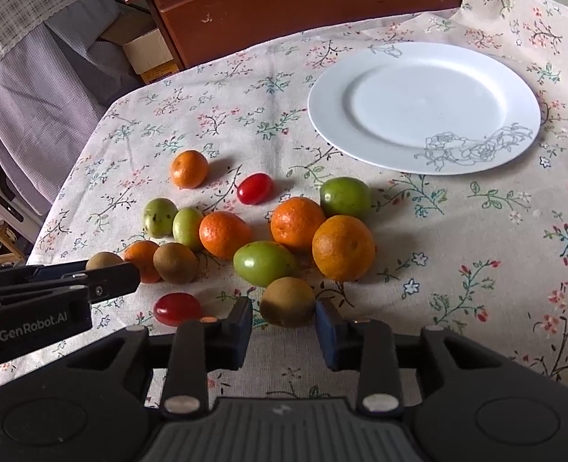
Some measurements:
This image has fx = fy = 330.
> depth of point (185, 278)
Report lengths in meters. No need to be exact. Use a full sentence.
The distance between the lens and point (185, 278) is 0.21 m.
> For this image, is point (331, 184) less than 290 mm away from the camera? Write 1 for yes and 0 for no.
1
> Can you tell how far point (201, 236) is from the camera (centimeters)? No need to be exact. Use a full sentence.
Looking through the camera, point (201, 236) is about 21 cm away.
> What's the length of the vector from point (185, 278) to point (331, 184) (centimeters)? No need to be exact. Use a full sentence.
Point (185, 278) and point (331, 184) sit about 11 cm from each other.
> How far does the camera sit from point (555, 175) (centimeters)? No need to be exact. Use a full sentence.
Point (555, 175) appears at a camera distance of 18 cm.
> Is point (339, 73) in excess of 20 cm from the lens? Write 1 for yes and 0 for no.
1
